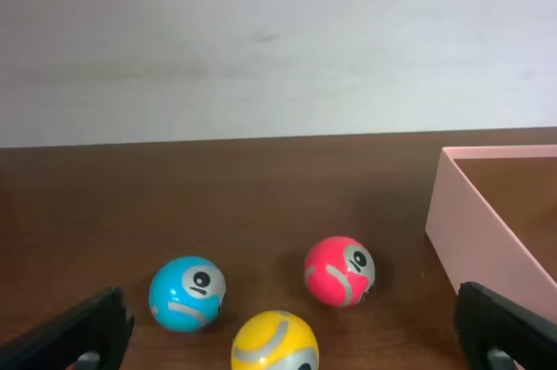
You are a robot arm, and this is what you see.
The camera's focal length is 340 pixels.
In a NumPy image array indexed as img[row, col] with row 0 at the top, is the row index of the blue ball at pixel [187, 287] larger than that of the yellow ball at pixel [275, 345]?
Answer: no
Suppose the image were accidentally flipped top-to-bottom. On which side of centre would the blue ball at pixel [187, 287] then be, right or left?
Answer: left
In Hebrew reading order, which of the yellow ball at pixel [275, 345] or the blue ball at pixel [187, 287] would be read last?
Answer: the blue ball
